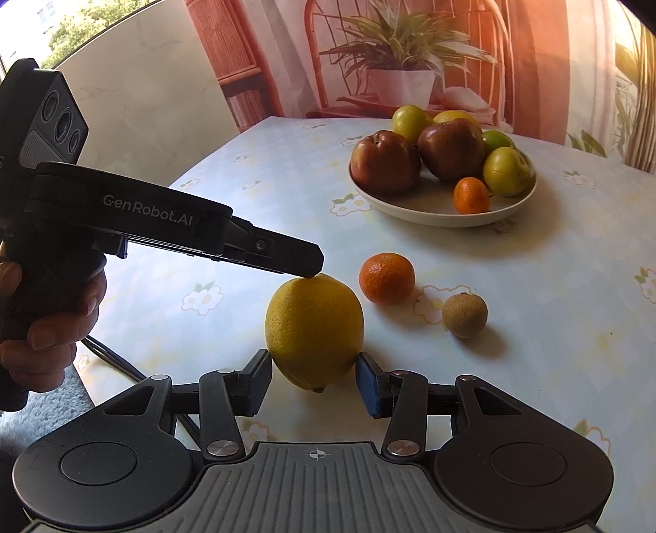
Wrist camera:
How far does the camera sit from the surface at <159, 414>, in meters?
0.066
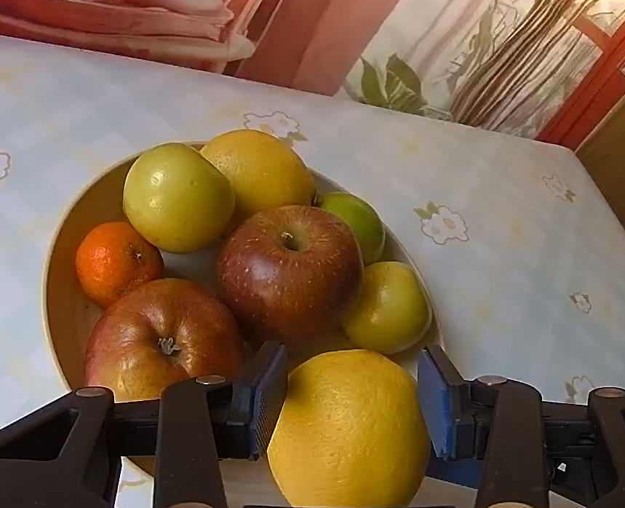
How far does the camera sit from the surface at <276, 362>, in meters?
0.135
